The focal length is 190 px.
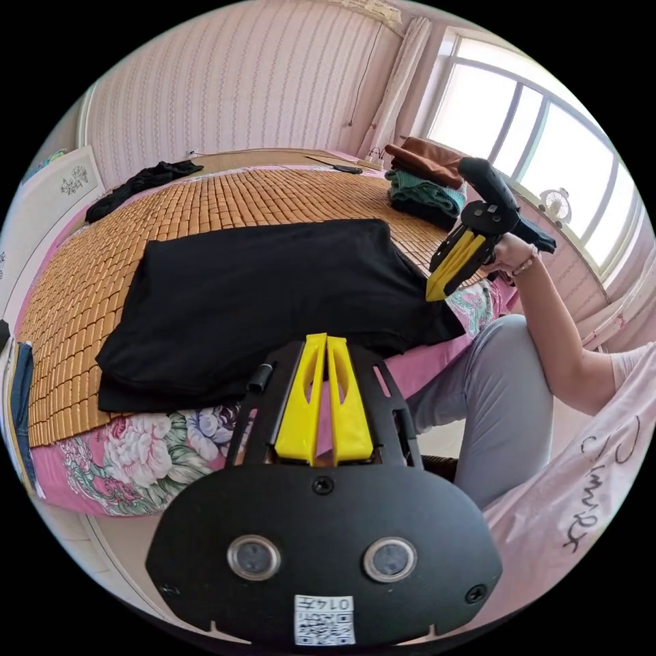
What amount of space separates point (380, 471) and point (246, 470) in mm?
42

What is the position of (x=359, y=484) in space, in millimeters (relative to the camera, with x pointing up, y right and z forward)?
(-44, 8, 46)

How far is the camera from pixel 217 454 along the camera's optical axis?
0.176 m

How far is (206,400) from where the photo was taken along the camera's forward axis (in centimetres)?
19.0

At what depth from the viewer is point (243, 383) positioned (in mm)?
212

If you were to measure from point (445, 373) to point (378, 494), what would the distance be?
0.533 m

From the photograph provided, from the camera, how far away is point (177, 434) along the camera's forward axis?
0.168 meters

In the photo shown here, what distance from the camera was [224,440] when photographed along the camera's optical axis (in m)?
0.185

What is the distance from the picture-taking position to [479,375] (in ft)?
1.212

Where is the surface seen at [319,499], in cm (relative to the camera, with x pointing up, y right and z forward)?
(-4.6, -0.3, 4.2)

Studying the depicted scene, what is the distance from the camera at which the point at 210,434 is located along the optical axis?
18.2 cm

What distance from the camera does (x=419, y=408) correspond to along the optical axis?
0.580m

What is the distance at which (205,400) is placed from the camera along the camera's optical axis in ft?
0.621

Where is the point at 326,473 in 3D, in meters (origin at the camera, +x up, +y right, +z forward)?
(-0.042, -0.001, 0.049)
